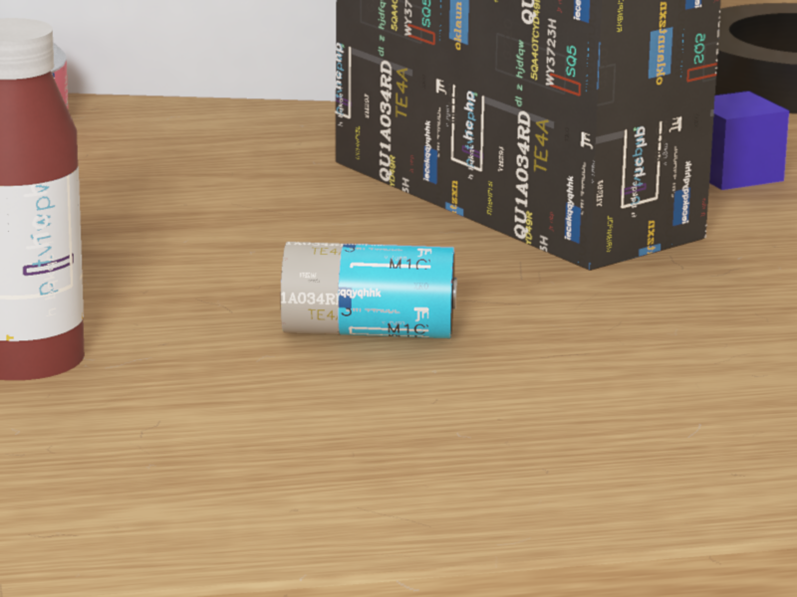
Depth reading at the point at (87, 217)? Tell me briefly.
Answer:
Maybe 40.3 in.
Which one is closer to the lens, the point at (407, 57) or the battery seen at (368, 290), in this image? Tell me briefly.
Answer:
Closer: the battery seen at (368, 290)
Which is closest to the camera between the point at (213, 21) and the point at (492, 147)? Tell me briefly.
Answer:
It looks like the point at (492, 147) is nearer.
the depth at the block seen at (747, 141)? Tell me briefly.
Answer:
The camera is 42.0 in from the block seen at (747, 141).
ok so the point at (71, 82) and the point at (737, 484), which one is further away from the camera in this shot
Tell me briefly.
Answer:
The point at (71, 82) is the more distant one.
